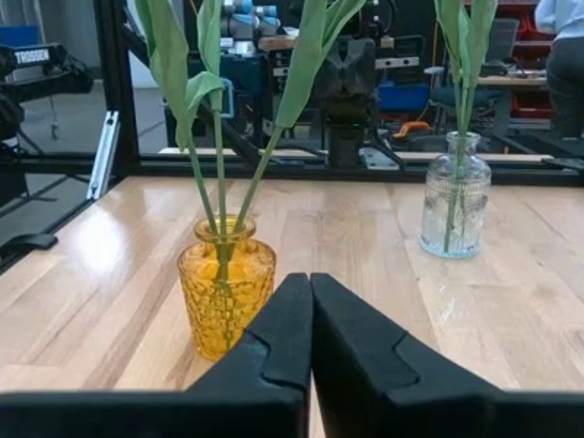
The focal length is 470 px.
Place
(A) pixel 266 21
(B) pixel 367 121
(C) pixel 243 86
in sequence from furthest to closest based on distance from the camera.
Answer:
1. (A) pixel 266 21
2. (C) pixel 243 86
3. (B) pixel 367 121

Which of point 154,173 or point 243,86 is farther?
point 243,86

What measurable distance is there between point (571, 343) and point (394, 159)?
43.6cm

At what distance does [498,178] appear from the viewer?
0.73 meters

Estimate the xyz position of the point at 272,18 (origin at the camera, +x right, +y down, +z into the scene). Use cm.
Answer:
(-14.9, -146.8, 340.6)

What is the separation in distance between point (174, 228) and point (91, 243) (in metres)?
0.10

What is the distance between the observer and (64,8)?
4206 millimetres

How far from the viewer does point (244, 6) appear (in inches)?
104.59

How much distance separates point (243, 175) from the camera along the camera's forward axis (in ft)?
2.50

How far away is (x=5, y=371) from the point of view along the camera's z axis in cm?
33.9

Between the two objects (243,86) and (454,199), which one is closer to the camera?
(454,199)

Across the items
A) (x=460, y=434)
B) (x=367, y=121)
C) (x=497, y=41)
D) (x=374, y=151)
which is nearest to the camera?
(x=460, y=434)

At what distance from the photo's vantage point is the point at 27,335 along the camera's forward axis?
1.242ft

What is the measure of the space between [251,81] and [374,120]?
2.09 metres

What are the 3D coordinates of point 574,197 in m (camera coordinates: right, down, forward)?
(0.398, -0.030, 0.685)

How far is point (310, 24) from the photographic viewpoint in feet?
0.85

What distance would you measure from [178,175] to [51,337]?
0.42 m

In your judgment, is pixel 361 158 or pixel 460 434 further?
pixel 361 158

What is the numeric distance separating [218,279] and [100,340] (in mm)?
126

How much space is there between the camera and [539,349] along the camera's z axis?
1.228 feet

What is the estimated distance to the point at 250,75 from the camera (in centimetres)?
267.4

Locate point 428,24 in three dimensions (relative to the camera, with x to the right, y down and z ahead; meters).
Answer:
(1.189, -1.711, 4.152)

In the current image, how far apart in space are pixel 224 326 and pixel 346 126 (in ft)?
1.54
